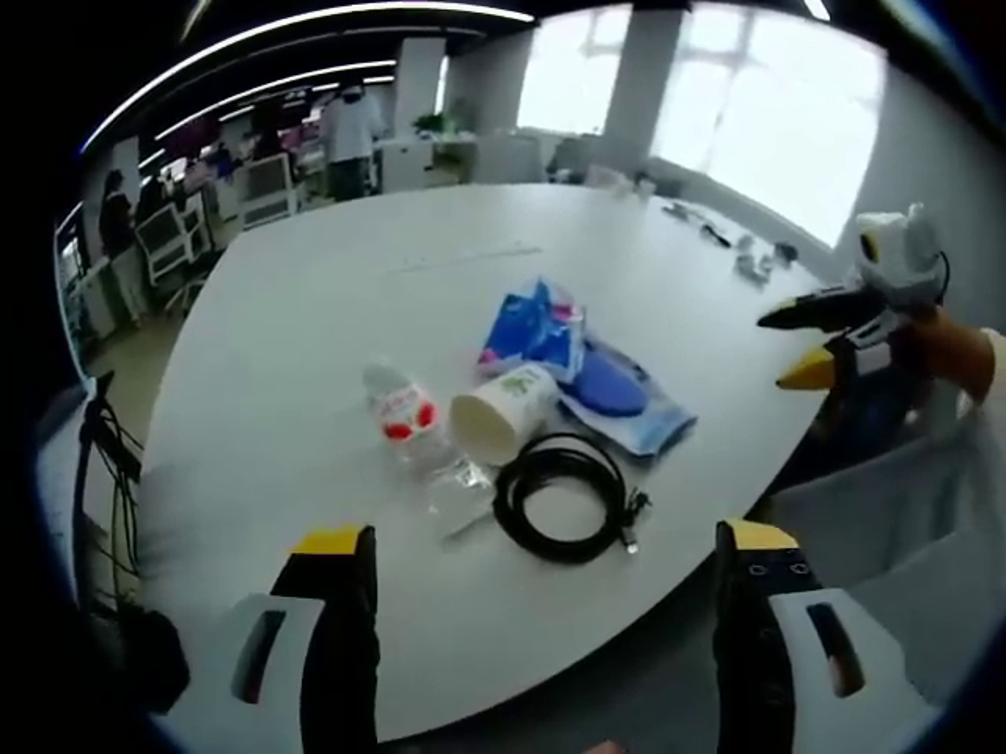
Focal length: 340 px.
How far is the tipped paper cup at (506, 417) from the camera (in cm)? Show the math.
Physical size ≈ 6.1 cm
Endpoints: (489, 380), (521, 449)
Size in the image = sqrt((521 - 489)^2 + (449 - 380)^2) = 76 px
Depth = focal length * physical size / size in the image = 340 * 6.1 / 76 = 27.3 cm
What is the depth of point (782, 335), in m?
0.585
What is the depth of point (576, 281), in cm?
55.3
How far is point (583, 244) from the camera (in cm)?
69.1
